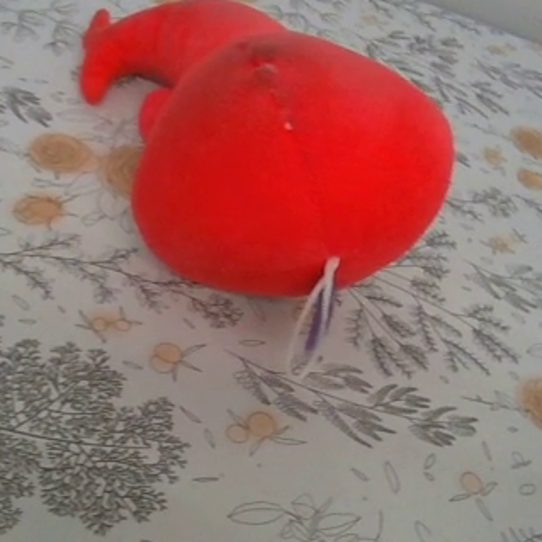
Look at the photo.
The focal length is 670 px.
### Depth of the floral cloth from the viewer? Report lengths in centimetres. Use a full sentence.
The distance from the camera to the floral cloth is 23.4 cm.

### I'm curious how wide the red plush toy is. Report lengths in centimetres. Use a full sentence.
A grasp on the red plush toy requires a jaw opening of about 10.1 cm.

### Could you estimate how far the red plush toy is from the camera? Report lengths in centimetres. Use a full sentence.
From the lens, the red plush toy is about 22.7 cm away.

